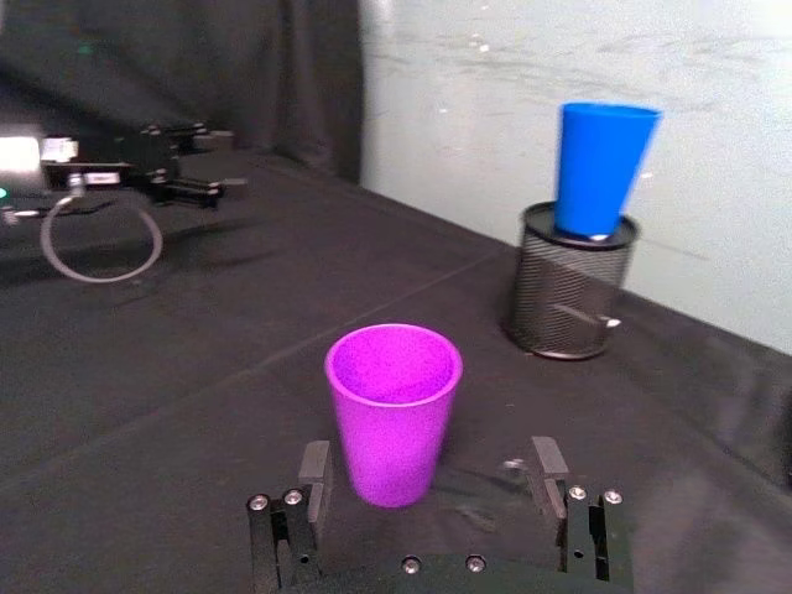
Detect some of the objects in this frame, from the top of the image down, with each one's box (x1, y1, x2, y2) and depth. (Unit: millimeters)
- blue plastic cup: [556, 103, 661, 236]; 304 mm
- black mesh pencil holder: [504, 203, 639, 360]; 343 mm
- purple plastic cup: [325, 324, 463, 507]; 280 mm

